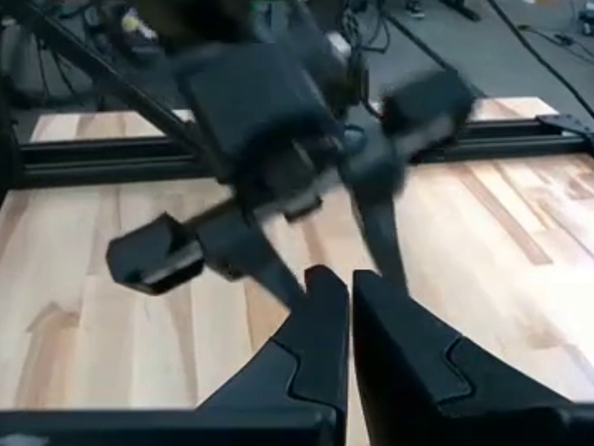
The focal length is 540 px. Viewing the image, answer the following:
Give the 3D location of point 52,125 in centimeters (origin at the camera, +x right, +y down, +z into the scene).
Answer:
(-31.4, -12.5, 69.5)

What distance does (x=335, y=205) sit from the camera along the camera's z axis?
0.593 meters

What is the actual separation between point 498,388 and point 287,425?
0.035 metres

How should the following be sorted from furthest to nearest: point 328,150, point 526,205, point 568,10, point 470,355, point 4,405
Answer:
point 568,10 → point 526,205 → point 4,405 → point 328,150 → point 470,355

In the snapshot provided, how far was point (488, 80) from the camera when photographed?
328.3cm

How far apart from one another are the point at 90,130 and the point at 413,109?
55.3 centimetres

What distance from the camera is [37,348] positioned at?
16.39 inches

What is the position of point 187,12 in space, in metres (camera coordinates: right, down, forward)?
(-0.043, -0.083, 0.211)

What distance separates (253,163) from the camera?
22.3 centimetres

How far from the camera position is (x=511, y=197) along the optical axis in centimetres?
62.3

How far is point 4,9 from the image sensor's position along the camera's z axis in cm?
48.5

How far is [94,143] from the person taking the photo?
0.634m

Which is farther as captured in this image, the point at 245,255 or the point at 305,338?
the point at 245,255

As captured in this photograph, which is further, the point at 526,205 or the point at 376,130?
the point at 526,205

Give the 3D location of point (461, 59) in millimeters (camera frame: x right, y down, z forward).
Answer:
(1107, -1102, 3577)

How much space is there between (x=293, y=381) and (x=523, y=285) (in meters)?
0.486

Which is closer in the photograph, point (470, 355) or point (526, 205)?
point (470, 355)

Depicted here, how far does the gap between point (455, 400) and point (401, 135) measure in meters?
0.190

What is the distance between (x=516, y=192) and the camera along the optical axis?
0.630m

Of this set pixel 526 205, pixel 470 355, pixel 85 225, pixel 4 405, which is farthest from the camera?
pixel 526 205

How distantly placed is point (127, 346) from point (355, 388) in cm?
17.7

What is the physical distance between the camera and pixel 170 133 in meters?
0.586

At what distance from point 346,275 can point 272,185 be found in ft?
0.930
